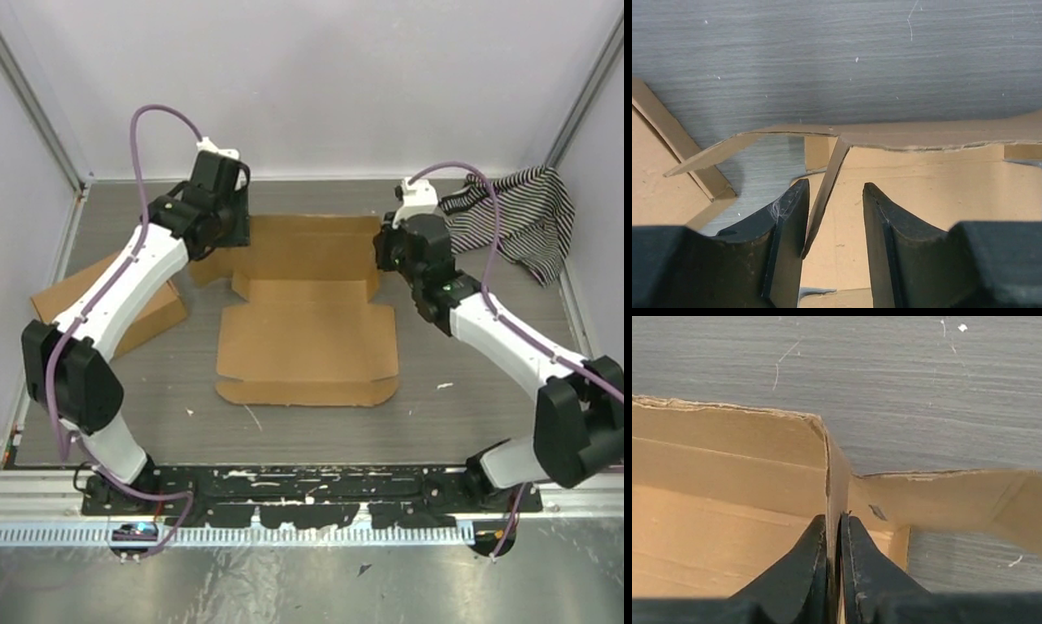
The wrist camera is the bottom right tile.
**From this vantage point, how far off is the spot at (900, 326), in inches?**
approximately 15.8 in

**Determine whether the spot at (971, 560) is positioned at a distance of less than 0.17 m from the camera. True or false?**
false

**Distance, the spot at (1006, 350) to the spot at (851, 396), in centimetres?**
approximately 14.1 cm

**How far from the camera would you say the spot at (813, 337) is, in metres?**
approximately 0.416 m

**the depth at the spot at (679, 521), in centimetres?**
approximately 36.8 cm

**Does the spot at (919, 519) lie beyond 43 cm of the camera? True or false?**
false

